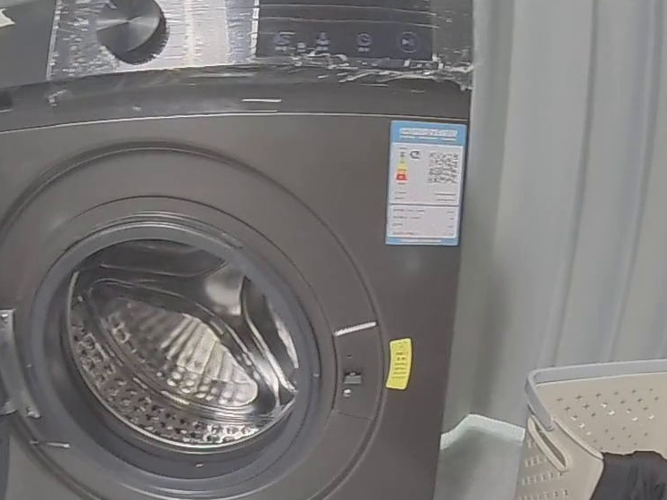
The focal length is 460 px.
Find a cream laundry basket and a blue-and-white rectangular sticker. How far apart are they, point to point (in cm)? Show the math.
Cream laundry basket: pixel (590, 414), depth ≈ 77.6 cm
Blue-and-white rectangular sticker: pixel (423, 195), depth ≈ 40.9 cm
Difference across the image ≈ 46.4 cm
Depth difference = 77.6 - 40.9 = 36.7 cm
Distance = sqrt(difference across the image^2 + depth difference^2) = sqrt(46.4^2 + 36.7^2) = 59.2 cm
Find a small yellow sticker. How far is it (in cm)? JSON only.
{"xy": [399, 347], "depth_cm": 45.4}
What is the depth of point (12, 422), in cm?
45.9
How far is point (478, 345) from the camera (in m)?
1.12
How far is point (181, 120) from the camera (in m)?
0.37
